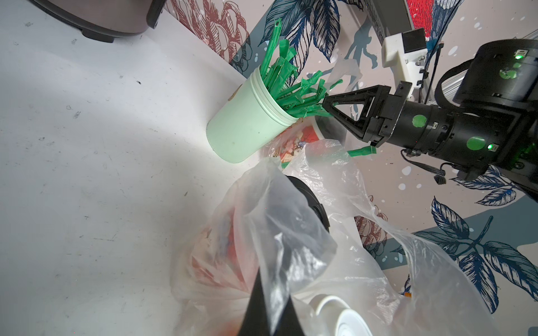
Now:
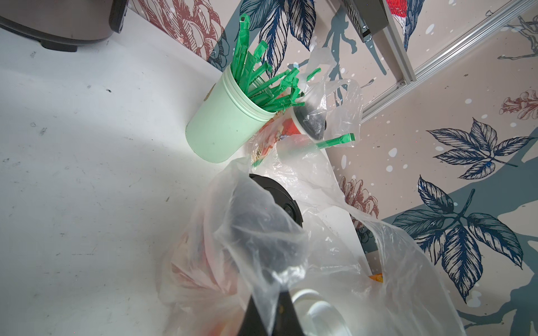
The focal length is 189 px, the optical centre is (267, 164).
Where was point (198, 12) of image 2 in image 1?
[226, 16]
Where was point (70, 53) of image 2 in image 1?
[107, 44]
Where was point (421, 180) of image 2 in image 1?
[435, 201]
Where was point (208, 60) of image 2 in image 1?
[230, 62]
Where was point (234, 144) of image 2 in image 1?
[253, 146]
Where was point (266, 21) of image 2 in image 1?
[290, 30]
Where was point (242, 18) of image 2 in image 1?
[276, 23]
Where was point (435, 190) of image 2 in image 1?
[450, 214]
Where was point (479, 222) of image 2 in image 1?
[496, 252]
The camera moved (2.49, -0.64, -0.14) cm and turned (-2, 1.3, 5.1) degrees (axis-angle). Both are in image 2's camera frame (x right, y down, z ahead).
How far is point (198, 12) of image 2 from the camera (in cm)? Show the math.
In image 1: (226, 16)
Lens distortion: small, but non-square pixels can throw off triangulation
Estimated depth: about 49.8 cm
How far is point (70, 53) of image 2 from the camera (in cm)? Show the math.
In image 1: (107, 44)
Lens distortion: small, but non-square pixels can throw off triangulation
Estimated depth: about 29.0 cm
